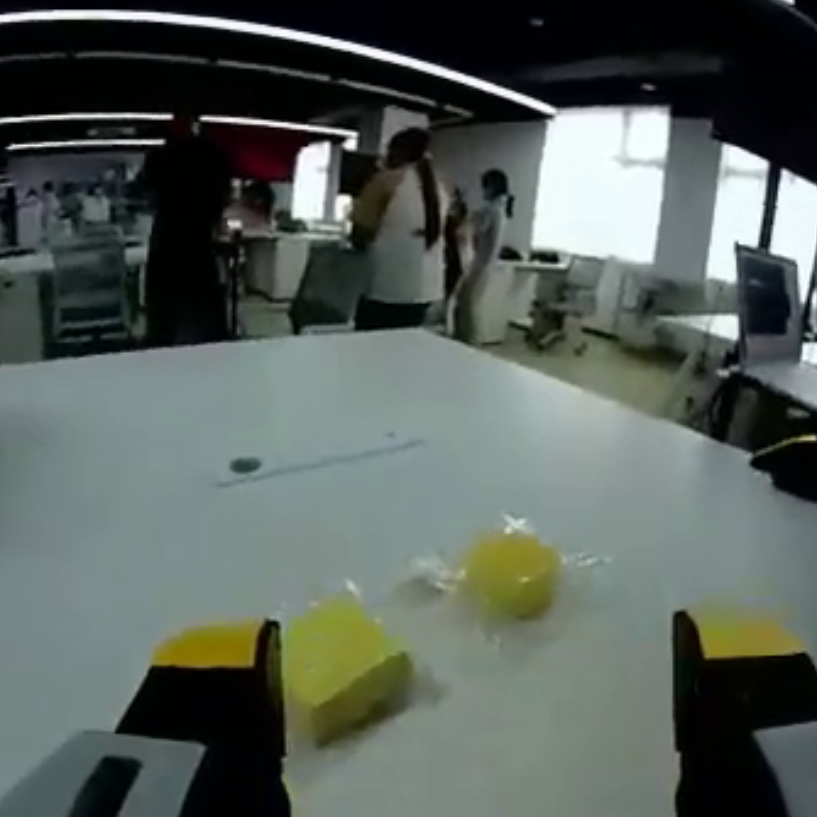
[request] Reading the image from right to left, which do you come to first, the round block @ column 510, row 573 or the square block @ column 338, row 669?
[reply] The round block.
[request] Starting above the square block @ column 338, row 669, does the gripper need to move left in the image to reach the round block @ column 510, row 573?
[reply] No.
